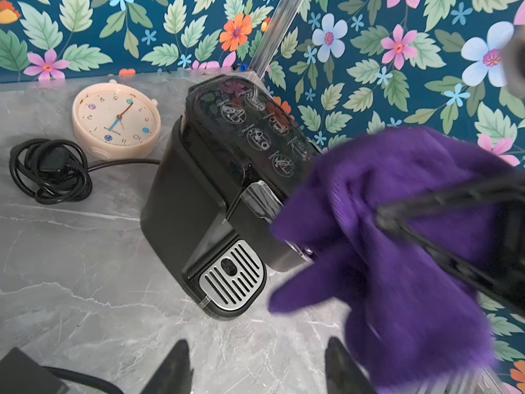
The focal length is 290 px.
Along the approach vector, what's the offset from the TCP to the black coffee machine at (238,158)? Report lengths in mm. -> Approximately 164 mm.
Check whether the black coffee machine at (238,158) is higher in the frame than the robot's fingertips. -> Yes.
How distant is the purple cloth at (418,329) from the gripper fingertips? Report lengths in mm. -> Approximately 72 mm.
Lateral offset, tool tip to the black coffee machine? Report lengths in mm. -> Left by 21 mm.
